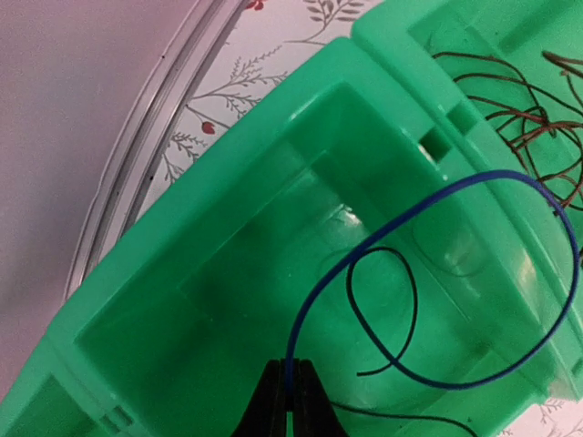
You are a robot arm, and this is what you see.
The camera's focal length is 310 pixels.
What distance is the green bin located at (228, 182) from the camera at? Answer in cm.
6.9 centimeters
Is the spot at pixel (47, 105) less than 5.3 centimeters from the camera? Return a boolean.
false
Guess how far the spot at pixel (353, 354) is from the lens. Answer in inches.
5.6 inches
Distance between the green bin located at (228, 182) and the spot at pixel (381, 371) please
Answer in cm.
13.0 centimeters
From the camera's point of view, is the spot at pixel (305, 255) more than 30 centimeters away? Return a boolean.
false
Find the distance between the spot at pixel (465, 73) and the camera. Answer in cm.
13.7 centimeters
